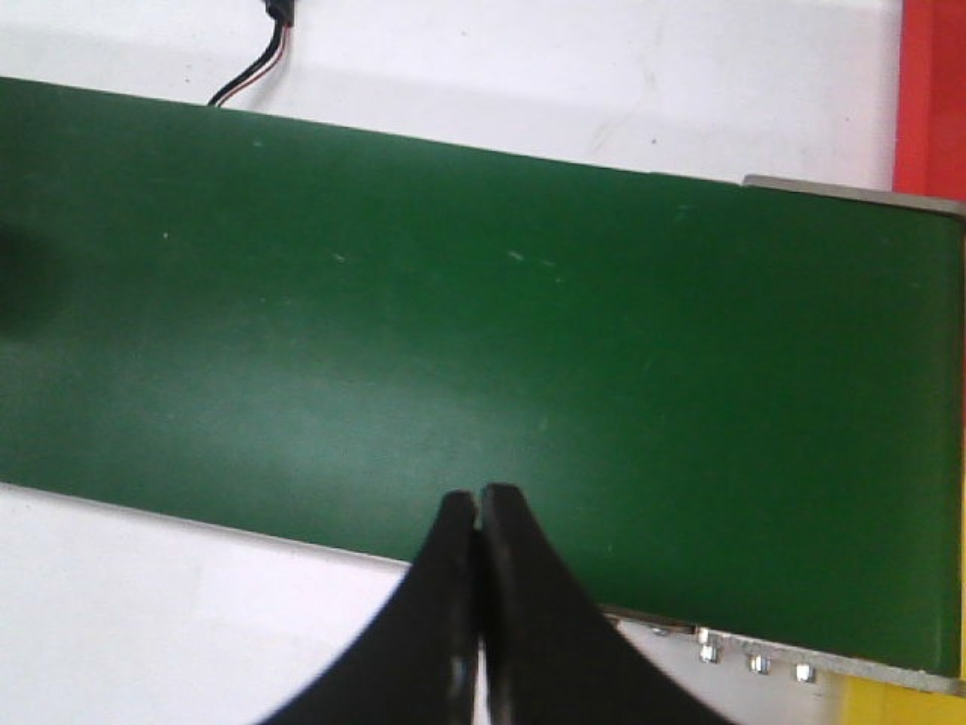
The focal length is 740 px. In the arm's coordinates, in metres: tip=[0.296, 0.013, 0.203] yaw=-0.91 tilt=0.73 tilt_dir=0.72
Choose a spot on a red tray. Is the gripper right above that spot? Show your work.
Red tray: at (936, 89)
Going straight down, the gripper lands at: (516, 591)
Error right in the picture ≈ 0.201 m
Error up in the picture ≈ 0.221 m
Picture right, in the arm's axes = (cos(yaw), sin(yaw)) = (cos(-0.91), sin(-0.91)) = (0.614, -0.790)
Picture up, in the arm's axes = (-sin(yaw), cos(yaw)) = (0.790, 0.614)
Move = error right * picture right + error up * picture up = 0.201 * (0.614, -0.790) + 0.221 * (0.790, 0.614) = (0.298, -0.023) m
Goal = tip + move = (0.296, 0.013) + (0.298, -0.023) = (0.594, -0.010) m
Distance to move = sqrt(0.298^2 + (-0.023)^2) = 0.299 m
Lined up (within 0.02 m)? 0.299 >= 0.02, so no
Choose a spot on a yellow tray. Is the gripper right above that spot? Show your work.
Yellow tray: at (903, 704)
Going straight down, the gripper lands at: (516, 591)
Error right in the picture ≈ 0.137 m
Error up in the picture ≈ -0.038 m
Picture right, in the arm's axes = (cos(yaw), sin(yaw)) = (cos(-0.91), sin(-0.91)) = (0.614, -0.790)
Picture up, in the arm's axes = (-sin(yaw), cos(yaw)) = (0.790, 0.614)
Move = error right * picture right + error up * picture up = 0.137 * (0.614, -0.790) + (-0.038) * (0.790, 0.614) = (0.054, -0.132) m
Goal = tip + move = (0.296, 0.013) + (0.054, -0.132) = (0.350, -0.119) m
Distance to move = sqrt(0.054^2 + (-0.132)^2) = 0.143 m
Lined up (within 0.02 m)? 0.143 >= 0.02, so no
